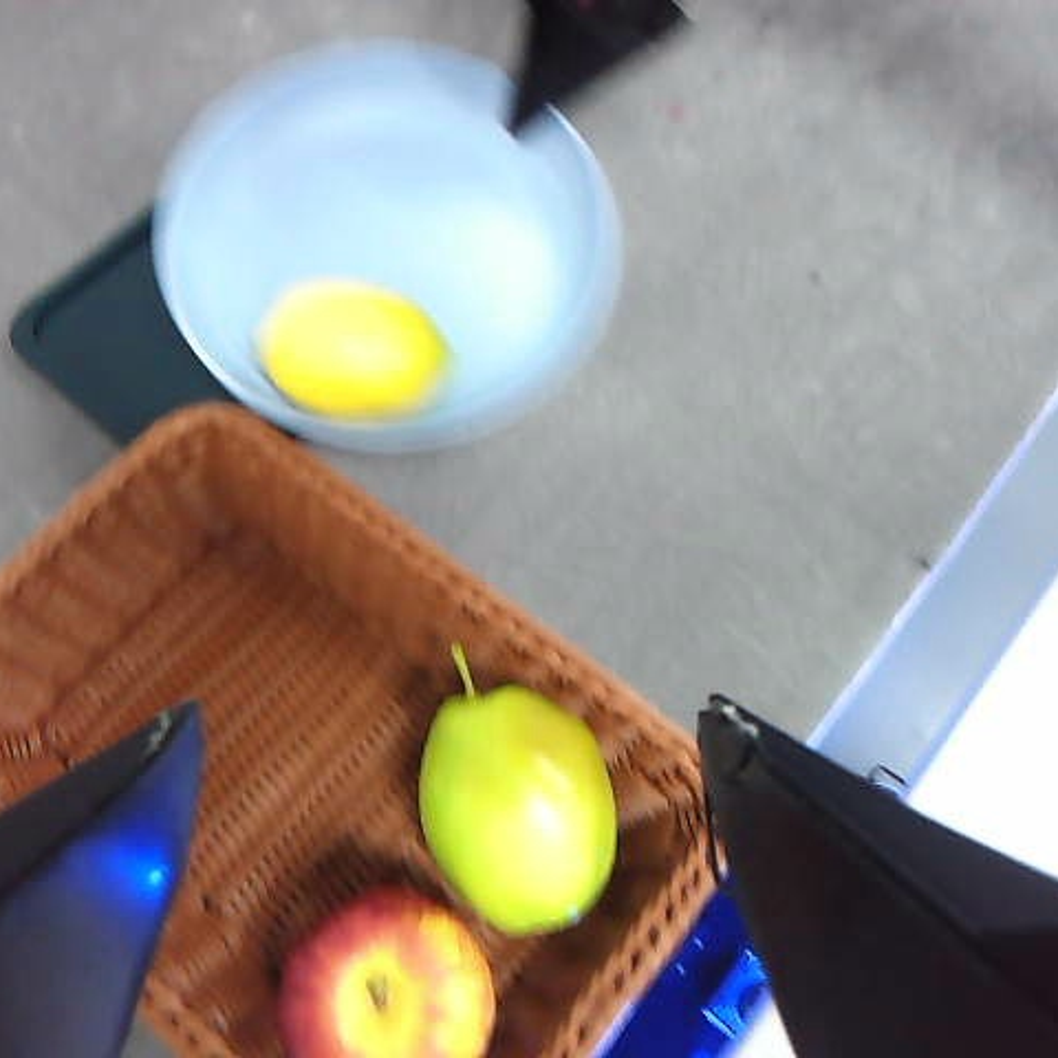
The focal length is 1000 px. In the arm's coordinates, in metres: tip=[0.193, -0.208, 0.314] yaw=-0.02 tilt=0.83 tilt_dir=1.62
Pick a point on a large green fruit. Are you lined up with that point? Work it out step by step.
Large green fruit: pixel (516, 787)
Where the gripper would land if it went straight down: (514, 927)
Gap right in the picture ≈ 0.004 m
Gap up in the picture ≈ 0.043 m
Picture right, in the arm's axes = (cos(yaw), sin(yaw)) = (cos(-0.02), sin(-0.02)) = (1.000, -0.020)
Picture up, in the arm's axes = (-sin(yaw), cos(yaw)) = (0.020, 1.000)
Move = gap right × picture right + gap up × picture up = 0.004 × (1.000, -0.020) + 0.043 × (0.020, 1.000) = (0.005, 0.043) m
Target = tip + move = (0.193, -0.208) + (0.005, 0.043) = (0.198, -0.165) m
Distance to move = √(0.005² + 0.043²) = 0.043 m
Lined up (within 0.02 m)? 0.043 ≥ 0.02, so no
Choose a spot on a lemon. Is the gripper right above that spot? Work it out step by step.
Lemon: pixel (351, 351)
Where the gripper would land if it went straight down: (514, 927)
Gap right in the picture ≈ -0.064 m
Gap up in the picture ≈ 0.245 m
Picture right, in the arm's axes = (cos(yaw), sin(yaw)) = (cos(-0.02), sin(-0.02)) = (1.000, -0.020)
Picture up, in the arm's axes = (-sin(yaw), cos(yaw)) = (0.020, 1.000)
Move = gap right × picture right + gap up × picture up = -0.064 × (1.000, -0.020) + 0.245 × (0.020, 1.000) = (-0.059, 0.246) m
Target = tip + move = (0.193, -0.208) + (-0.059, 0.246) = (0.134, 0.038) m
Distance to move = √((-0.059)² + 0.246²) = 0.253 m
Lined up (within 0.02 m)? 0.253 ≥ 0.02, so no
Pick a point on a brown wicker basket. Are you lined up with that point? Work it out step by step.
Brown wicker basket: pixel (223, 574)
Where the gripper would land if it went straight down: (514, 927)
Gap right in the picture ≈ -0.132 m
Gap up in the picture ≈ 0.161 m
Picture right, in the arm's axes = (cos(yaw), sin(yaw)) = (cos(-0.02), sin(-0.02)) = (1.000, -0.020)
Picture up, in the arm's axes = (-sin(yaw), cos(yaw)) = (0.020, 1.000)
Move = gap right × picture right + gap up × picture up = -0.132 × (1.000, -0.020) + 0.161 × (0.020, 1.000) = (-0.129, 0.164) m
Target = tip + move = (0.193, -0.208) + (-0.129, 0.164) = (0.064, -0.044) m
Distance to move = √((-0.129)² + 0.164²) = 0.209 m
Lined up (within 0.02 m)? 0.209 ≥ 0.02, so no
